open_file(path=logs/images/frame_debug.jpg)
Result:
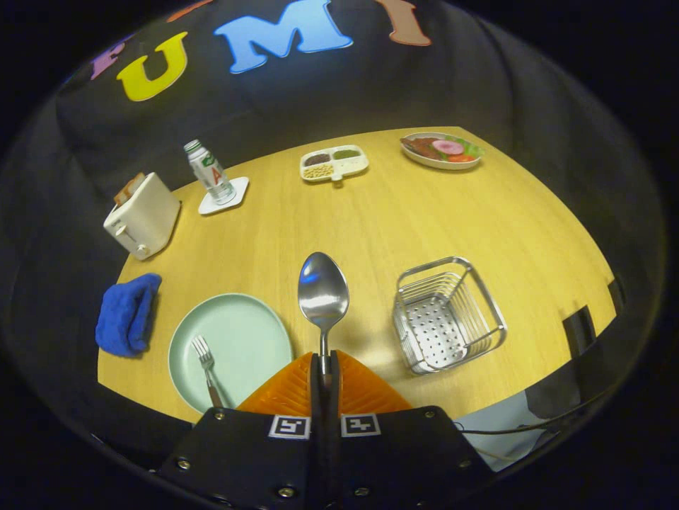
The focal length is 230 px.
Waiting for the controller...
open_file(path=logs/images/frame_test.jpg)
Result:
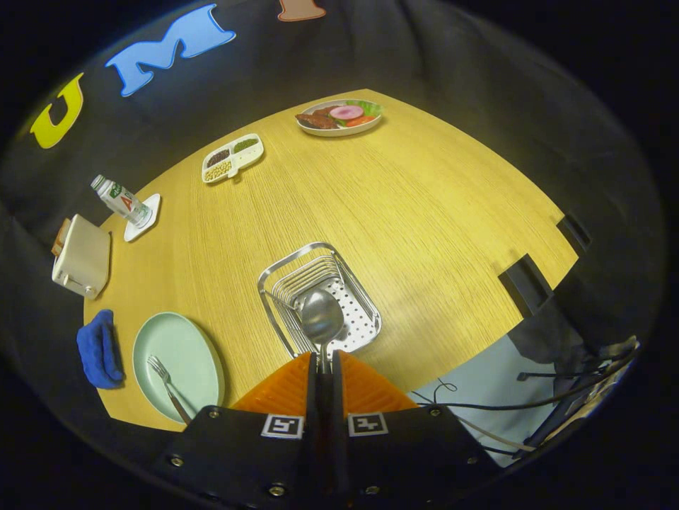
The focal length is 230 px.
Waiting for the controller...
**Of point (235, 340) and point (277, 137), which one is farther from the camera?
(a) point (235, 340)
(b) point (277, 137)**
b

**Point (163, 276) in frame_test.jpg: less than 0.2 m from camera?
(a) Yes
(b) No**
b

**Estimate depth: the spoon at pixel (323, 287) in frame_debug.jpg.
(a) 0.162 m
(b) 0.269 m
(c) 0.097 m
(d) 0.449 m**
a

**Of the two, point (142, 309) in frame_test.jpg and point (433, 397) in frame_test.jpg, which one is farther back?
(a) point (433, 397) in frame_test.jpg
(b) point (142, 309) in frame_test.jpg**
a

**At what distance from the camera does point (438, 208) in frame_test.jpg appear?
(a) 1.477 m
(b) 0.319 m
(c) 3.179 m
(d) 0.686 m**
b

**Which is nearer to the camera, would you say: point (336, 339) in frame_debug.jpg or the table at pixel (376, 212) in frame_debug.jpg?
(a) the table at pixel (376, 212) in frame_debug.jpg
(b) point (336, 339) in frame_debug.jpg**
b

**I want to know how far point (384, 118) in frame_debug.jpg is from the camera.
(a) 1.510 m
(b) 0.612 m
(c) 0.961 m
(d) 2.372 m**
b

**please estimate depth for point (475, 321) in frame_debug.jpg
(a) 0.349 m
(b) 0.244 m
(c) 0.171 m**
b

